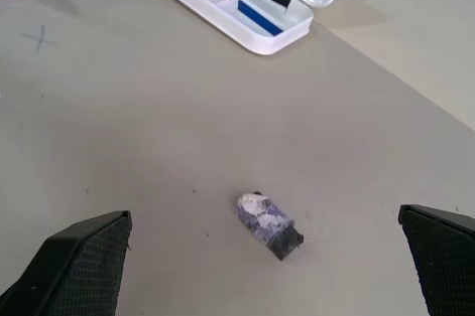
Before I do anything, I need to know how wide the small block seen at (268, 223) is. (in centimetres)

2.1

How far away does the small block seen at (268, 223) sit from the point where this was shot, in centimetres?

22.4

